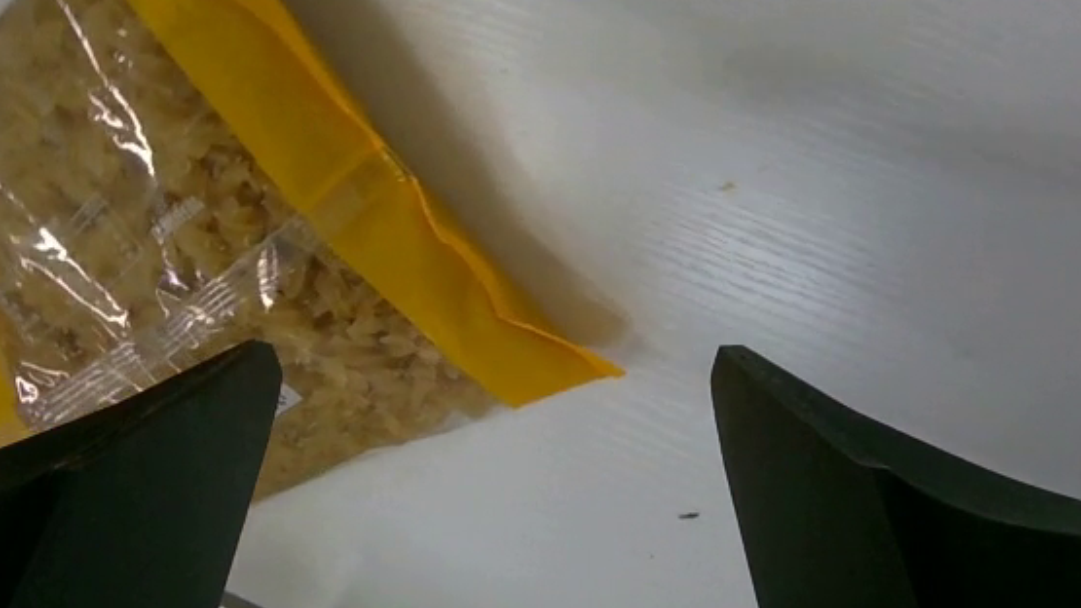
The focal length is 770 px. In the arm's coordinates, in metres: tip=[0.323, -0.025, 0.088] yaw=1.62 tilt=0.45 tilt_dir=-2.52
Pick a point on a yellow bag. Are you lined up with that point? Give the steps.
Yellow bag: at (139, 188)
Spot straight below the gripper: (575, 201)
Offset right in the picture ≈ -0.099 m
Offset up in the picture ≈ 0.015 m
Picture right, in the arm's axes = (cos(yaw), sin(yaw)) = (cos(1.62), sin(1.62)) = (-0.049, 0.999)
Picture up, in the arm's axes = (-sin(yaw), cos(yaw)) = (-0.999, -0.049)
Move = offset right × picture right + offset up × picture up = -0.099 × (-0.049, 0.999) + 0.015 × (-0.999, -0.049) = (-0.010, -0.100) m
Target = tip + move = (0.323, -0.025) + (-0.010, -0.100) = (0.313, -0.125) m
Distance to move = √((-0.010)² + (-0.100)²) = 0.100 m
Lined up (within 0.02 m)? 0.100 ≥ 0.02, so no
